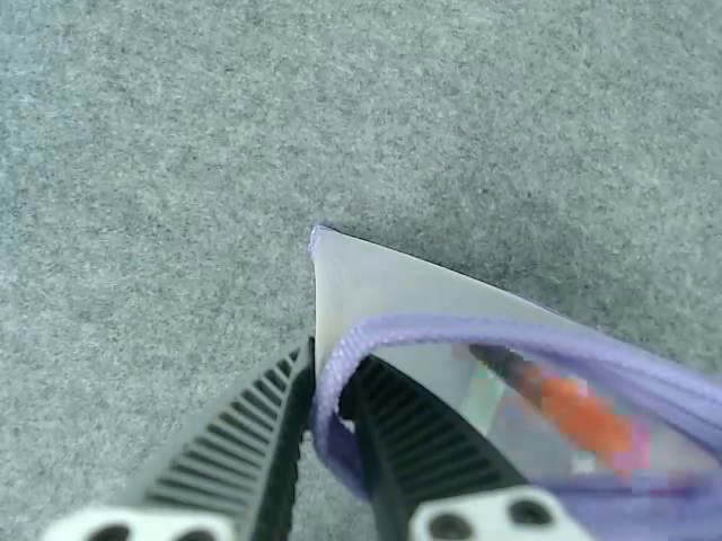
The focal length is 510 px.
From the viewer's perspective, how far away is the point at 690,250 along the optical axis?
1.115 ft

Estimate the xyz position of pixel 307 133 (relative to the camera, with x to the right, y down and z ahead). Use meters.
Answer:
(-0.031, -0.082, 0.306)

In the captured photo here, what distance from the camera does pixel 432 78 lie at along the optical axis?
1.059 feet

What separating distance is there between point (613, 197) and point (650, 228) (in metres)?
0.03

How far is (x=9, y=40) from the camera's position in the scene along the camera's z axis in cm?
28.5

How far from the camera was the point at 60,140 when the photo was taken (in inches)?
11.15

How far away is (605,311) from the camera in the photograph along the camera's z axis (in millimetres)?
325

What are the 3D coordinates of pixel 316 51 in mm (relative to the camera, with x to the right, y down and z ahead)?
(-26, -134, 312)

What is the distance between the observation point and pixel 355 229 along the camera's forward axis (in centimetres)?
30.4

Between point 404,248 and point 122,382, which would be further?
point 404,248

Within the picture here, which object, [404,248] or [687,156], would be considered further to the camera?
[687,156]

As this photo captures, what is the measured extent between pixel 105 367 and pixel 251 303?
83 millimetres

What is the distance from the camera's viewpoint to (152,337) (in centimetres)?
28.0

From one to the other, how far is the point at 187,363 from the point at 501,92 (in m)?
0.25

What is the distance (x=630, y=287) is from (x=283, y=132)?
0.787 feet

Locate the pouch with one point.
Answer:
(372,292)

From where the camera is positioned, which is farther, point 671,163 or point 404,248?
point 671,163

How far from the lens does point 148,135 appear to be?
0.29 meters
